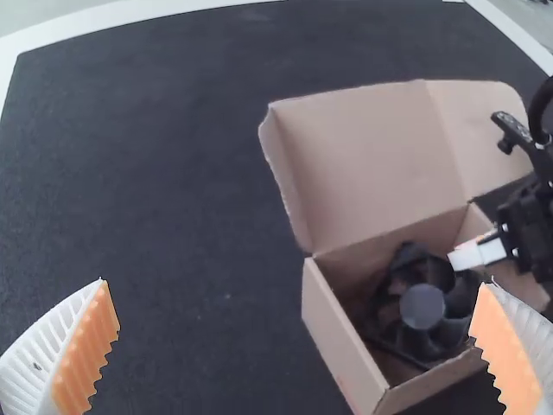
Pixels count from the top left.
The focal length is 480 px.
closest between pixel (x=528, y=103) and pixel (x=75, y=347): Pixel (x=75, y=347)
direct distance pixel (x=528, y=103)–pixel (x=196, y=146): 56.6 centimeters
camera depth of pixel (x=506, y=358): 10.2 centimeters
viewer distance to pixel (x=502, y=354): 10.5 centimeters
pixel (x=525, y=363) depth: 9.1 centimeters
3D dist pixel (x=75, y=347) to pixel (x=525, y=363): 10.3 centimeters
